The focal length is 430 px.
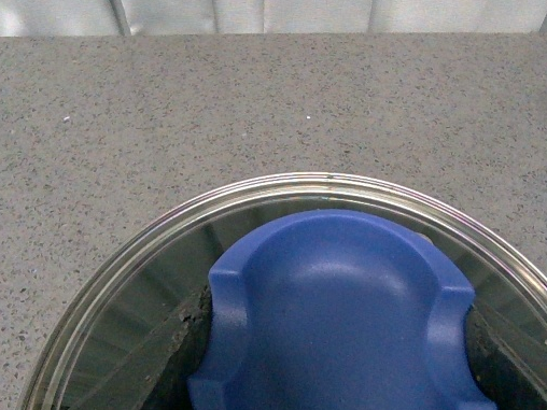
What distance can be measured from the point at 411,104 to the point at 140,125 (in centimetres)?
20.9

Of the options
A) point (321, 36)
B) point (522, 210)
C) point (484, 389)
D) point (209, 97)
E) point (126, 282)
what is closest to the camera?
point (484, 389)

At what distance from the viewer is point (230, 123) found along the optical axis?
32.5 cm

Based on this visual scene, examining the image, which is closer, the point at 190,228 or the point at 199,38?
the point at 190,228

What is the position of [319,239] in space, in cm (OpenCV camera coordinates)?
(1.0, 0.8, 9.6)

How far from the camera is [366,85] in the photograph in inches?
13.93

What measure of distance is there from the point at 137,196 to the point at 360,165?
0.489ft

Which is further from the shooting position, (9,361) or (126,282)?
(9,361)

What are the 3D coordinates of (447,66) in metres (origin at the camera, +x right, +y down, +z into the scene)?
(0.150, -0.120, 0.371)

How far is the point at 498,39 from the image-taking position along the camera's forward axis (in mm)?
397

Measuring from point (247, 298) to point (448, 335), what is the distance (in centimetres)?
4.0

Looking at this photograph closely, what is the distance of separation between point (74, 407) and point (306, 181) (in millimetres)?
112

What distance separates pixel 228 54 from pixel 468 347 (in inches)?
13.76

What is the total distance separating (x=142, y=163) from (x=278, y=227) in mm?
226

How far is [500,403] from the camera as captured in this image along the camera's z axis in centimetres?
7.4

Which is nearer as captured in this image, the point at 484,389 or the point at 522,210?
the point at 484,389

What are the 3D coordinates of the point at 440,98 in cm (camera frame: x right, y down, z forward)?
(13.4, -8.5, 34.2)

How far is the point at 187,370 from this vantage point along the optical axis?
7.7cm

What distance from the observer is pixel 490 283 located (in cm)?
13.7

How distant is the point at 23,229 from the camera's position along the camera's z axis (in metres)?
0.264

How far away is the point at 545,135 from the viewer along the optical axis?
0.312 m

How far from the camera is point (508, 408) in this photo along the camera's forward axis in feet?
0.237

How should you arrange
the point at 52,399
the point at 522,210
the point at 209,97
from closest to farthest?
1. the point at 52,399
2. the point at 522,210
3. the point at 209,97
